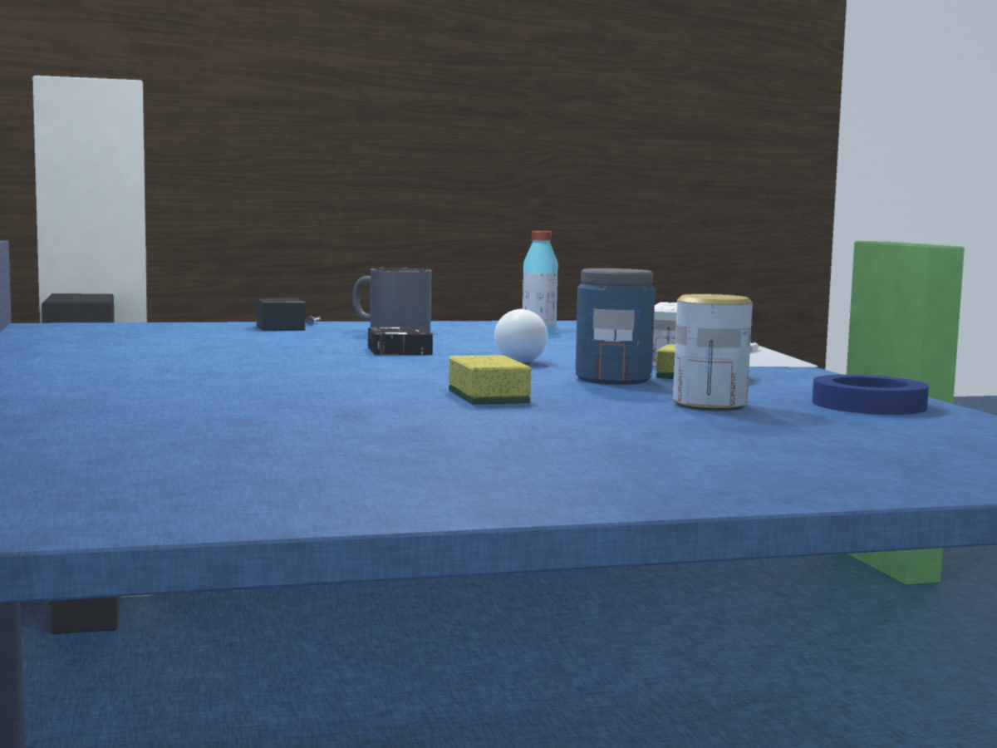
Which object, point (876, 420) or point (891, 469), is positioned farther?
point (876, 420)

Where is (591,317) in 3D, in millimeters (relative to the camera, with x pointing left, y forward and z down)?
(-104, 1402, -63)

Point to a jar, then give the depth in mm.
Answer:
(615, 326), 1392 mm

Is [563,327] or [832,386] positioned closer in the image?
[832,386]

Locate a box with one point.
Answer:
(400,341)

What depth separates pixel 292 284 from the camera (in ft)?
15.854

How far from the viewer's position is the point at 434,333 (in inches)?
74.38

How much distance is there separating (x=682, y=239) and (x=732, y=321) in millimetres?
4990

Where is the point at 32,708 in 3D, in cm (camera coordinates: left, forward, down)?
(95.5, 259.0, 68.6)

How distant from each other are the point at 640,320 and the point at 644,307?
0.014 meters

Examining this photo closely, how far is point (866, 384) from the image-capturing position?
1.335 m

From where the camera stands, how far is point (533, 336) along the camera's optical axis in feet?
5.052

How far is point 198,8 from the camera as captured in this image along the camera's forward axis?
4.462m

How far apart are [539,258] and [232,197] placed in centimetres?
297.1

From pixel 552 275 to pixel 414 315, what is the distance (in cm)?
22.4

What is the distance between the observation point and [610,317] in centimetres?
139.2

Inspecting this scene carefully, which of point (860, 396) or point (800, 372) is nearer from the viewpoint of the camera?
point (860, 396)

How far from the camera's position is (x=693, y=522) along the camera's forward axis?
817 mm

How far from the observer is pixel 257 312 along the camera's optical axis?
191.3 centimetres
